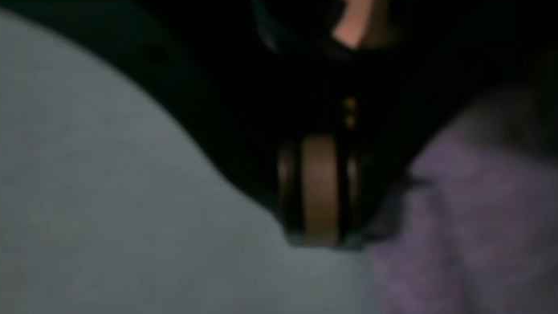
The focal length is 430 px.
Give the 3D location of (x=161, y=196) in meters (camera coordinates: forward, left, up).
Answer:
(0.109, 0.029, -0.010)

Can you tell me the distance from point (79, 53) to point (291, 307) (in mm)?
83

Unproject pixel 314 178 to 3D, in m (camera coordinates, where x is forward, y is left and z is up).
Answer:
(0.092, -0.008, -0.005)

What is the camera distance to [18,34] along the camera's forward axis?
0.351ft

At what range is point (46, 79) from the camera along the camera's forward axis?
4.22 inches

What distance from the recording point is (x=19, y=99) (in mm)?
106

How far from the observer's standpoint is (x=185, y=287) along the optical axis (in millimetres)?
109

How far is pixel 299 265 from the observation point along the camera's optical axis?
4.44 inches

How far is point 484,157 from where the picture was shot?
0.338 ft

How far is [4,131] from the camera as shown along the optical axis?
4.16 inches

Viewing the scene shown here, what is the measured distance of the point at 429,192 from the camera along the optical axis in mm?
102

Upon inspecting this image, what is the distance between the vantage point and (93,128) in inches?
4.25

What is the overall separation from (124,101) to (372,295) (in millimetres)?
82

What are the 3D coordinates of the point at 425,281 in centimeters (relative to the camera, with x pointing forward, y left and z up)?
(11.5, -4.1, -3.5)

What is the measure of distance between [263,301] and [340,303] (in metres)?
0.02

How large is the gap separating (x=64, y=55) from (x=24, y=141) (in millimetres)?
22

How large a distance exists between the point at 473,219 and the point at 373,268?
30mm

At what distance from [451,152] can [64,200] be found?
0.09 metres
